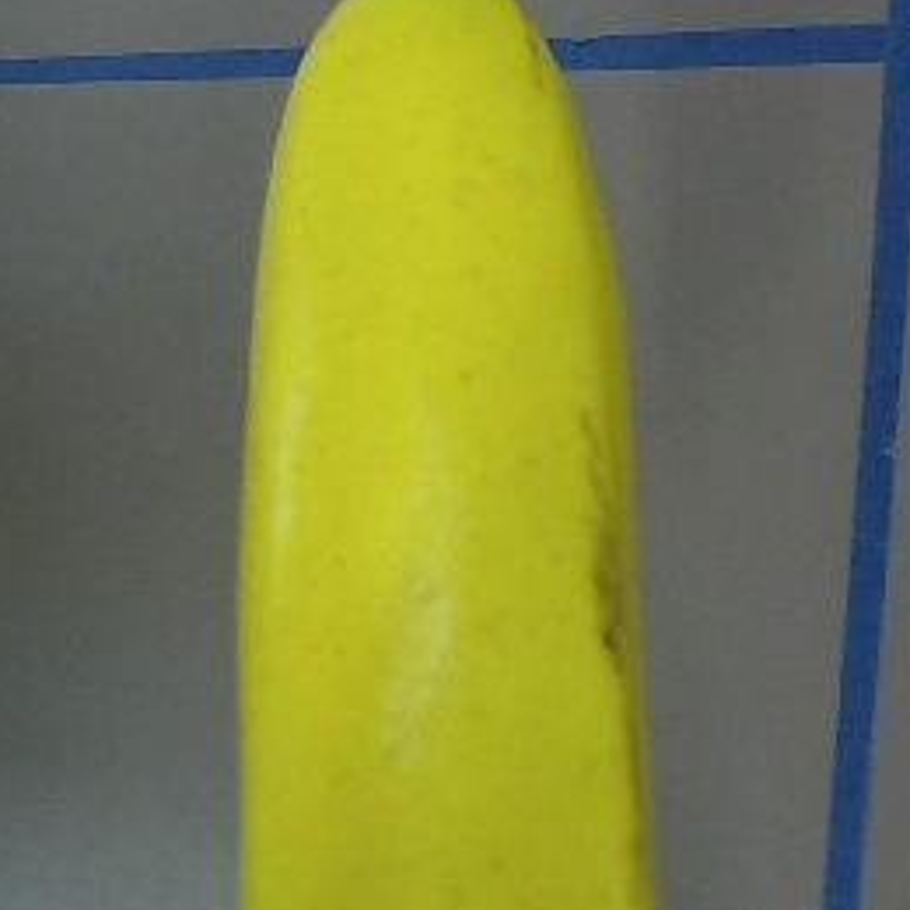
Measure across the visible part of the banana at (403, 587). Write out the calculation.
True span ~ 3.4 cm
Edge pixels: (241, 592), (636, 581)
Span in pixels = sqrt((636 - 241)**2 + (592 - 581)**2) = 395 px
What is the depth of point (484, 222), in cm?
14.6
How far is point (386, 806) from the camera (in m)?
0.127
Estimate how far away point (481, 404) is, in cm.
13.7
